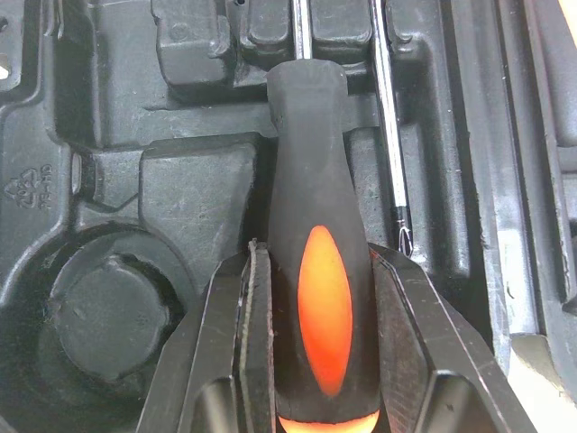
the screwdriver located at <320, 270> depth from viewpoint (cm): 8.0
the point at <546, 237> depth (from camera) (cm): 9.2
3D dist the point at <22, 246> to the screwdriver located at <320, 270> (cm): 9.2
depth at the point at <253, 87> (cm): 11.6
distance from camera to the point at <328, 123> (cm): 9.1
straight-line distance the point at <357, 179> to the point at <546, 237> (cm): 5.2
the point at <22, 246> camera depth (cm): 10.6
